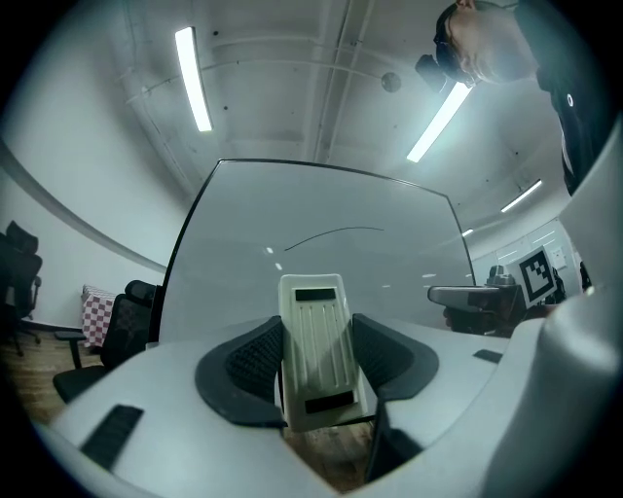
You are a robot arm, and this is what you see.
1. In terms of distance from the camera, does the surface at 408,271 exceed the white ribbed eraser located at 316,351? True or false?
True.
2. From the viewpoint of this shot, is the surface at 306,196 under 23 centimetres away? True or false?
False.
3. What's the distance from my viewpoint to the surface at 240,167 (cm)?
56
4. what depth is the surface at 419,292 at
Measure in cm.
42
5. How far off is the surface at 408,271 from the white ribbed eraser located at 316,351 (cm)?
48
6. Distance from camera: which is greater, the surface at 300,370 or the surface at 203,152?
surface at 203,152
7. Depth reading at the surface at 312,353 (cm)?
8
